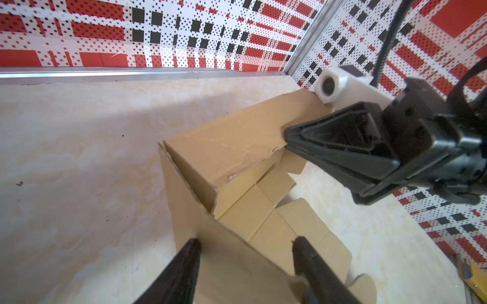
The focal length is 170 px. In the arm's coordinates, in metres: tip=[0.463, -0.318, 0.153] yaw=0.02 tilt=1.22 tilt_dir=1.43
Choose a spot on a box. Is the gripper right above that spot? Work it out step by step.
Box: pixel (229, 163)
Going straight down, the gripper lands at: (193, 280)
Error right in the picture ≈ -0.016 m (measured in the arm's xy plane; from this camera angle, the point appears right of the landing spot)
Error up in the picture ≈ 0.045 m
Picture right, in the arm's axes = (cos(yaw), sin(yaw)) = (cos(0.02), sin(0.02)) = (1.000, 0.020)
Picture up, in the arm's axes = (-sin(yaw), cos(yaw)) = (-0.020, 1.000)
Move = error right × picture right + error up × picture up = -0.016 × (1.000, 0.020) + 0.045 × (-0.020, 1.000) = (-0.017, 0.045) m
New position = tip + move = (0.463, -0.318) + (-0.017, 0.045) = (0.446, -0.273) m
Distance to move = √((-0.017)² + 0.045²) = 0.048 m
Lined up (within 0.02 m)? 0.048 ≥ 0.02, so no
